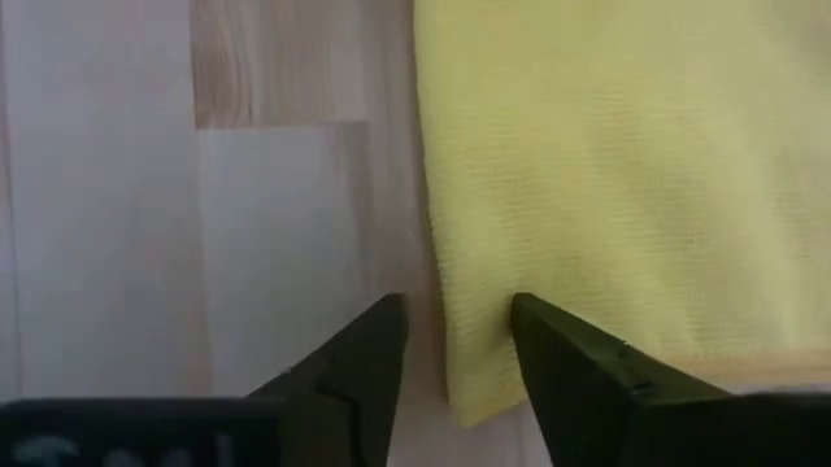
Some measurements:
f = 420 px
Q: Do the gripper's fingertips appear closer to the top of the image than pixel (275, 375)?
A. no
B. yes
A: B.
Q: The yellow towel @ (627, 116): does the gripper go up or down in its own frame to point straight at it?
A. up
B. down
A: A.
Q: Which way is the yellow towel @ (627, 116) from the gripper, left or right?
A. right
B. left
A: A.
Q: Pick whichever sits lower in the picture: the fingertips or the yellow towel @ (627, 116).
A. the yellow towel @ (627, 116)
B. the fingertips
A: B.
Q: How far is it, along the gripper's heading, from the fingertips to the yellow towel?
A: 0.016 m
